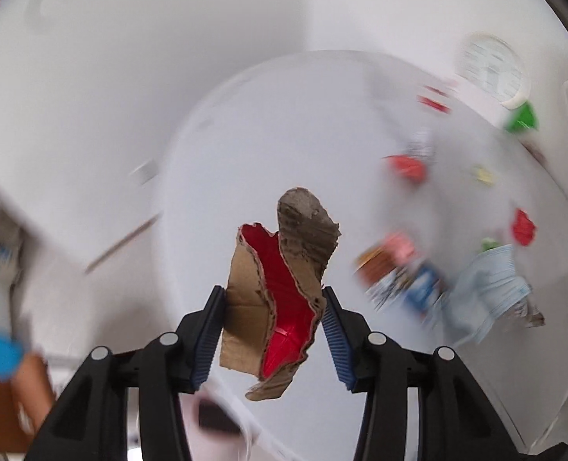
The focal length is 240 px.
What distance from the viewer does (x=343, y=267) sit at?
279 millimetres

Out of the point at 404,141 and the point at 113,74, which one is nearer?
the point at 404,141

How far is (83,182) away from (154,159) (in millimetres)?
368

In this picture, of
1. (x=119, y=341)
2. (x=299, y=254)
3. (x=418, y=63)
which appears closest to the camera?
(x=299, y=254)

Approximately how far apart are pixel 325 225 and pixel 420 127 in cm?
49.8

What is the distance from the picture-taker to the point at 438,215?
318 mm

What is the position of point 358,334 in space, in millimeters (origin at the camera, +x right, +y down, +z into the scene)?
(28, 38, 80)

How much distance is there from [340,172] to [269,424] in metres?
0.35

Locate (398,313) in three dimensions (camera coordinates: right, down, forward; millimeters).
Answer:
(135, 96, 246)

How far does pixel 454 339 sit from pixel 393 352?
0.26m

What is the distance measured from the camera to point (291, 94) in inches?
19.48

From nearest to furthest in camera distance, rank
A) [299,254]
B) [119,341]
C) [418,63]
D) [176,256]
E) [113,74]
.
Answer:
[299,254], [176,256], [113,74], [418,63], [119,341]

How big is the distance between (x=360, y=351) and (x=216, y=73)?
3.700ft

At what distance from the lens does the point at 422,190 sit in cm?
34.2

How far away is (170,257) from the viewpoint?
287 millimetres

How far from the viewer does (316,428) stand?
0.598 ft

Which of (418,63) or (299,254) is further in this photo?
(418,63)

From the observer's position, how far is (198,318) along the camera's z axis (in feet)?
0.29

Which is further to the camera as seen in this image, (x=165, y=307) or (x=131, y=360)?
(x=165, y=307)

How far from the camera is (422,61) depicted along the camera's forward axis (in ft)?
2.09

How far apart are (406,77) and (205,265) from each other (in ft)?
2.70

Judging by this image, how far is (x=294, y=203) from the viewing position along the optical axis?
0.11m

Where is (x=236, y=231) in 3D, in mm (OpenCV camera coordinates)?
(-61, 1, 308)
